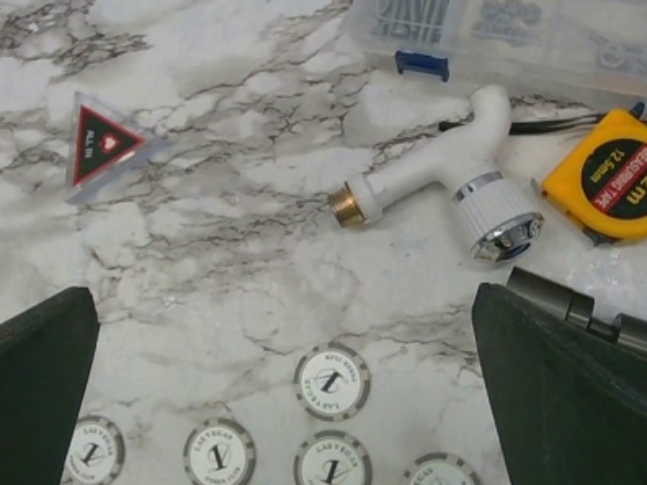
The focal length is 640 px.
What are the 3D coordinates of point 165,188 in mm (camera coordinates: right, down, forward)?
(-94, -32, 381)

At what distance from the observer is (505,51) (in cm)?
32.7

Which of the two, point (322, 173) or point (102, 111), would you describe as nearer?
point (322, 173)

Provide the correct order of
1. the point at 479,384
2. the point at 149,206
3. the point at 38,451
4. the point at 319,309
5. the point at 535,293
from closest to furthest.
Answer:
the point at 38,451
the point at 535,293
the point at 479,384
the point at 319,309
the point at 149,206

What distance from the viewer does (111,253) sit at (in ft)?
1.253

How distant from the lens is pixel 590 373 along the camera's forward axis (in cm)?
9.3

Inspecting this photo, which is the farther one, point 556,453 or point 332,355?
point 332,355

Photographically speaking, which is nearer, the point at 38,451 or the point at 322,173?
the point at 38,451

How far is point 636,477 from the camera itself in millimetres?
79

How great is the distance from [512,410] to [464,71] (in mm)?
243

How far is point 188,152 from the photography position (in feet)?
1.252

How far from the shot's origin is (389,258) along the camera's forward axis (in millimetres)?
345

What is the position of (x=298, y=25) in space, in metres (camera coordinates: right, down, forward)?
(-0.015, -0.130, 0.380)

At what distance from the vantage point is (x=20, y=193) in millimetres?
403

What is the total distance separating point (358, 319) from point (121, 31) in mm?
240

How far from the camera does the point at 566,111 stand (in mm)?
336

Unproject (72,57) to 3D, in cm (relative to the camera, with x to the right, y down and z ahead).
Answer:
(-16.5, -12.1, 41.2)

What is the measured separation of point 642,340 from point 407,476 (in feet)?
0.424

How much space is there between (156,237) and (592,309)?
0.239 m

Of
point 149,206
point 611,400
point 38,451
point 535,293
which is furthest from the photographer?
point 149,206

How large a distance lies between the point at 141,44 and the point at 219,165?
10.1cm

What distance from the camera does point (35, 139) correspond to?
0.407 m

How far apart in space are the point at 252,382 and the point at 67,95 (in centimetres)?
22.1
